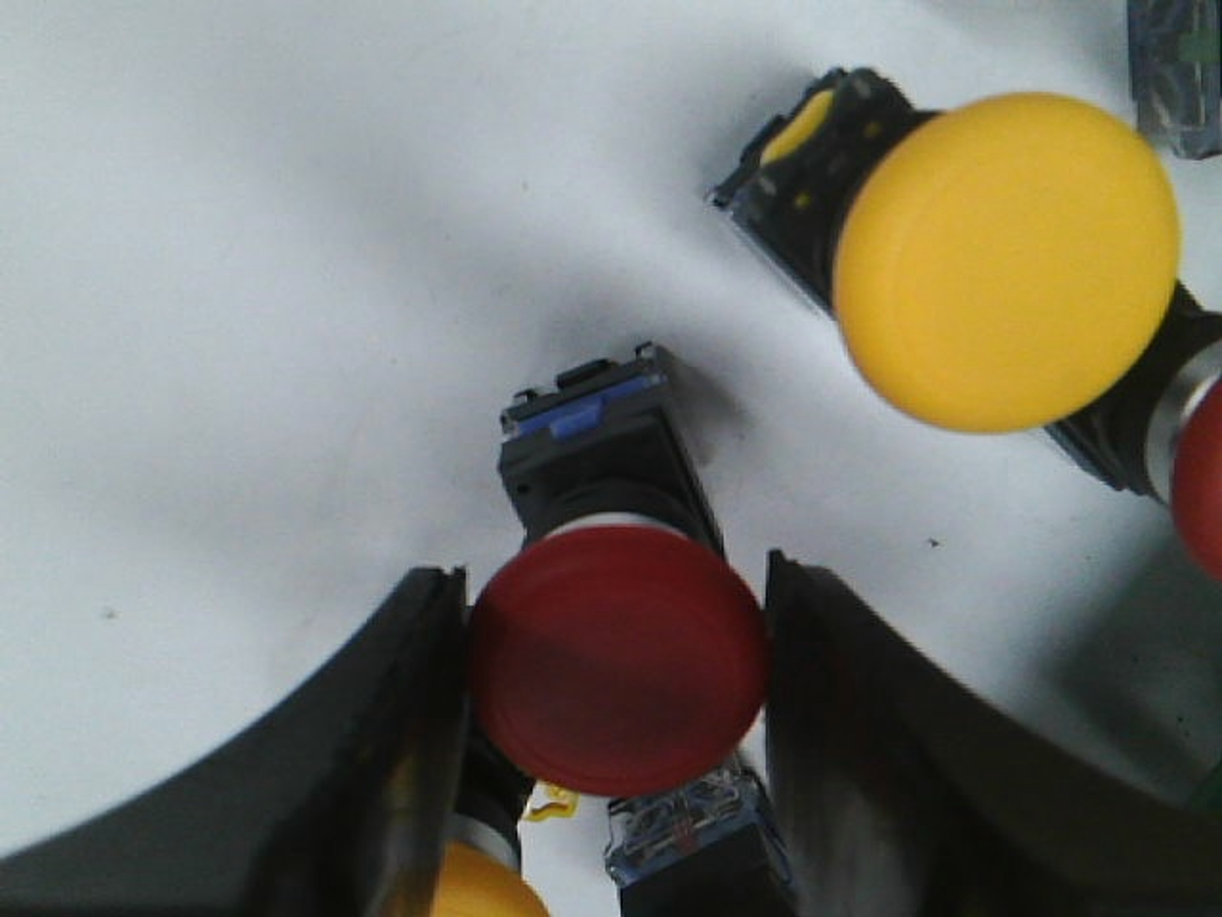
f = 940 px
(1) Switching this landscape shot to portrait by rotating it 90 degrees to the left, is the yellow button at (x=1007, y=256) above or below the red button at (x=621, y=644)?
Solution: above
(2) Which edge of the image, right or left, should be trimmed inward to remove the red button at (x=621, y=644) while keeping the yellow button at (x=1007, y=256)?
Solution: left
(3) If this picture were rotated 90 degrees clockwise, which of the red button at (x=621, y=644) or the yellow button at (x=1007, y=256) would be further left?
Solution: the red button
